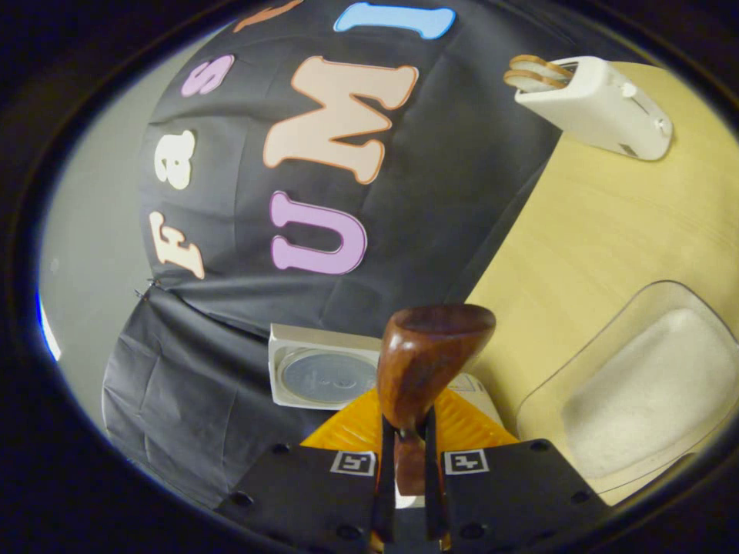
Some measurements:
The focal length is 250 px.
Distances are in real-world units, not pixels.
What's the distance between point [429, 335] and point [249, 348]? 1096 millimetres.
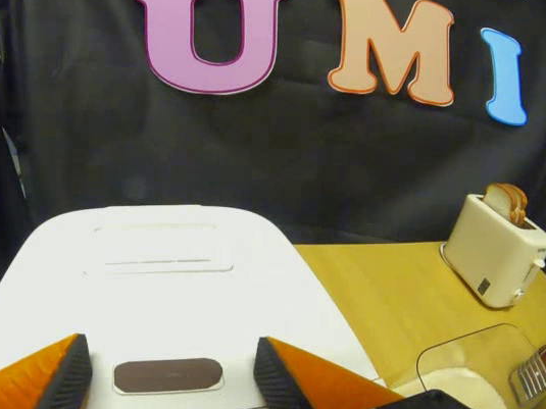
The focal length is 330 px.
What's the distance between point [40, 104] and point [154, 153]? 270 millimetres.
